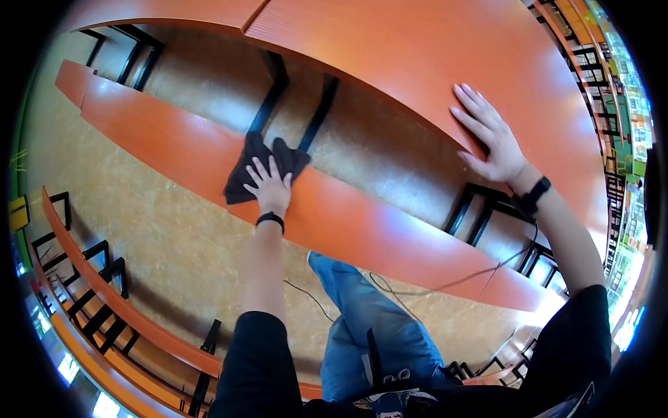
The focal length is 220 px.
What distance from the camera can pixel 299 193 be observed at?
1.986ft

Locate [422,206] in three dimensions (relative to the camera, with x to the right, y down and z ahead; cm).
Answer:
(45.9, 4.9, 106.9)

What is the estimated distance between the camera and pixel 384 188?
3.420ft

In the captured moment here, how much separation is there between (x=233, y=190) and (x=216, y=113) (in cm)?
50.1

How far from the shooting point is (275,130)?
932mm

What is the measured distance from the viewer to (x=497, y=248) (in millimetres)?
1220

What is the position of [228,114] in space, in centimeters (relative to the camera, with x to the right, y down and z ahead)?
(-48.9, -37.5, 83.4)

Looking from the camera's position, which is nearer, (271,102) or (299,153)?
(299,153)

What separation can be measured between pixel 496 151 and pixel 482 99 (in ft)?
0.28

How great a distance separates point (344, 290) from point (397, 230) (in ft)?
0.92

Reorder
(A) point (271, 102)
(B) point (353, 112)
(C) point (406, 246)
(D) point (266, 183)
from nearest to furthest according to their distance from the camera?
(D) point (266, 183) → (C) point (406, 246) → (A) point (271, 102) → (B) point (353, 112)

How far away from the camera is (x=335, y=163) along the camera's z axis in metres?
0.99

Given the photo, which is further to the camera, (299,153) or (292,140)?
(292,140)

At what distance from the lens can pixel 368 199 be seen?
64.1cm

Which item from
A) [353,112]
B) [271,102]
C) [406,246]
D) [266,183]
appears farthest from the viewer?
[353,112]

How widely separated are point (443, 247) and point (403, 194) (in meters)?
0.40

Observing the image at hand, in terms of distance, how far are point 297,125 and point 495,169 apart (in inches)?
33.96

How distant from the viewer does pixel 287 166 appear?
23.35 inches

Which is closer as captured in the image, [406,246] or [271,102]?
[406,246]

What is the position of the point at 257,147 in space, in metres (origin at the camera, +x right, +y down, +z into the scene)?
(-0.228, -0.146, 0.581)

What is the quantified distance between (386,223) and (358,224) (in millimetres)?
89

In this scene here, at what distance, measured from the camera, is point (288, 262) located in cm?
105.8

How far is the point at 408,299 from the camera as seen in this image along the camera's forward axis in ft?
3.92
